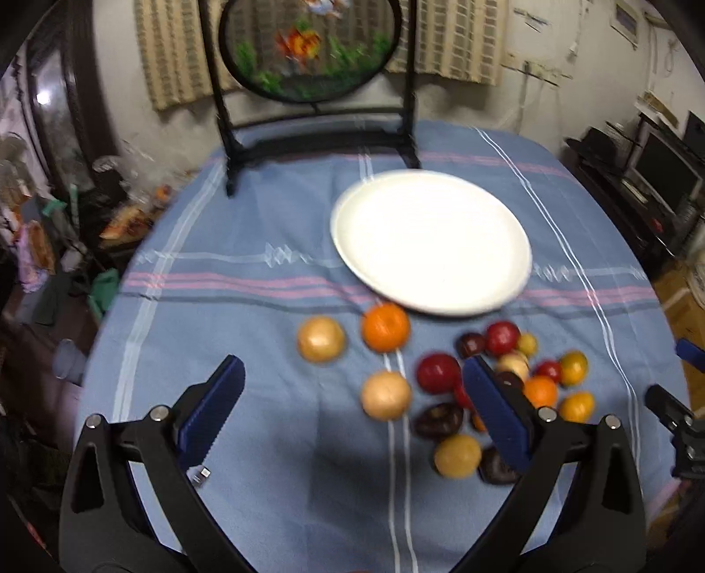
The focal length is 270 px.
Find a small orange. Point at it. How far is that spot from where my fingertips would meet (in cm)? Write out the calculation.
Where the fingertips would meet: pixel (351, 349), depth ≈ 13.1 cm
Small orange: pixel (385, 325), depth ≈ 23.8 cm
Forward = object depth − fingertip depth = 23.8 − 13.1 = 10.7 cm
Right of the fingertips ≈ 3.0 cm
Down from the fingertips ≈ 0.6 cm
Total distance = √(forward² + right² + down²) = √(10.7² + 3.0² + 0.6²) = 11.1 cm
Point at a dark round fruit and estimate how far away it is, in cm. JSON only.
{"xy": [471, 343], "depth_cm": 24.0}
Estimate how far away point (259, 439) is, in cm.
20.2
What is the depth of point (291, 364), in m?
0.249
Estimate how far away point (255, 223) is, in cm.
37.8
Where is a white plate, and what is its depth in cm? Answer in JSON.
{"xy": [427, 239], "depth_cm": 34.0}
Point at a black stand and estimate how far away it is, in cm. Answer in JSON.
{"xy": [373, 138], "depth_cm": 46.0}
